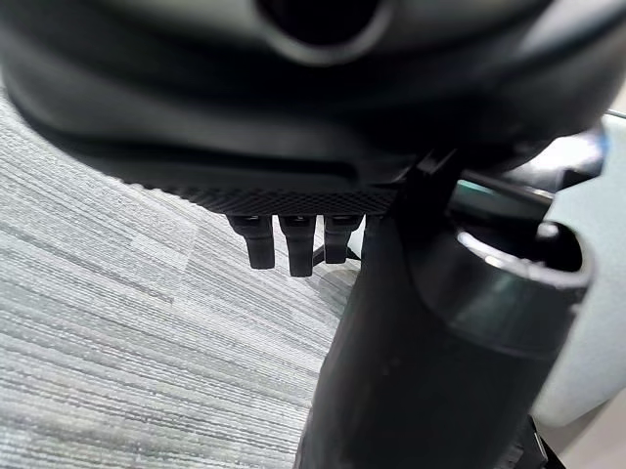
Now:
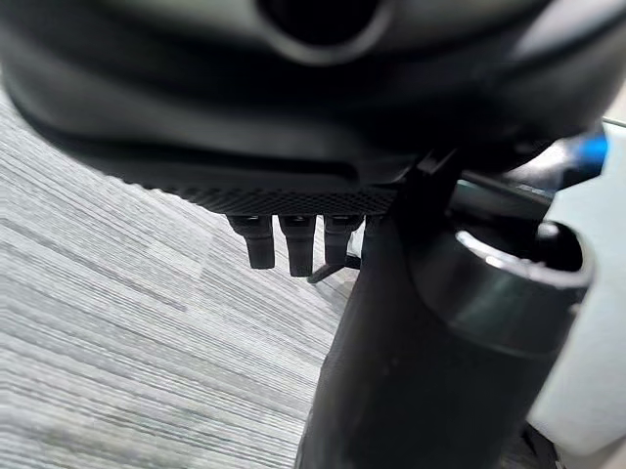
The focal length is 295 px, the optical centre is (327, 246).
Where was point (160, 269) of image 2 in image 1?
[145, 261]
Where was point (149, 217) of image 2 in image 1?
[131, 210]
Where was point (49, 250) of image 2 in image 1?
[30, 245]
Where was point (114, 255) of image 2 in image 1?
[97, 248]
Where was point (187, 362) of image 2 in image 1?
[175, 351]
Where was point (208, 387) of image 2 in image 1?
[198, 375]
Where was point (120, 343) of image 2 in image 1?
[107, 335]
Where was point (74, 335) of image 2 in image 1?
[59, 328]
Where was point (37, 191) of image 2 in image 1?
[15, 186]
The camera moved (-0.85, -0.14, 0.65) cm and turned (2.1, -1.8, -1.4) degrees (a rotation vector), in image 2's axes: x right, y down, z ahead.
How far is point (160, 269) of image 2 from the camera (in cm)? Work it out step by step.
In image 1: (145, 261)
Lens distortion: small
Without the rotation = (145, 261) rotated by (-2.1, 1.8, 1.4) degrees = (157, 267)
Disparity in x = 157 - 160 = -3 px, too small to triangulate
Estimated depth: about 40.8 cm
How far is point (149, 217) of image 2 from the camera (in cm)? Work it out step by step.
In image 1: (131, 210)
Lens distortion: small
Without the rotation = (131, 210) rotated by (-2.1, 1.8, 1.4) degrees = (146, 217)
Disparity in x = 146 - 149 = -3 px, too small to triangulate
Estimated depth: about 46.5 cm
